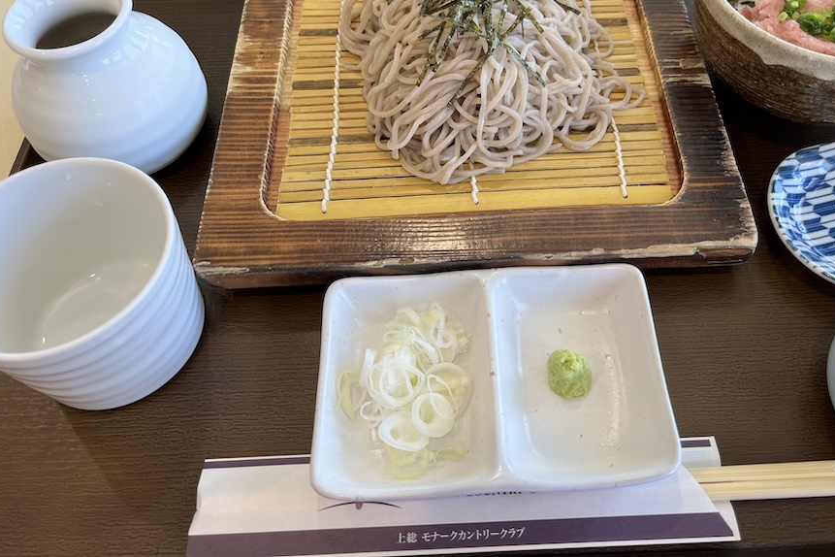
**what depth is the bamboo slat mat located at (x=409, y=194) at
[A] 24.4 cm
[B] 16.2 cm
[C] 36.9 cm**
C

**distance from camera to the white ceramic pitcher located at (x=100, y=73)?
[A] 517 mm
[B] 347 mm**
B

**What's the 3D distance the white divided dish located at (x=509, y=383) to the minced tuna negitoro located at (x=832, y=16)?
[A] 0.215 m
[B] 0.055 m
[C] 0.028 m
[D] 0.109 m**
A

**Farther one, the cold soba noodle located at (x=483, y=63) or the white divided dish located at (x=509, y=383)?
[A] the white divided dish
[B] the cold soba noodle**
B

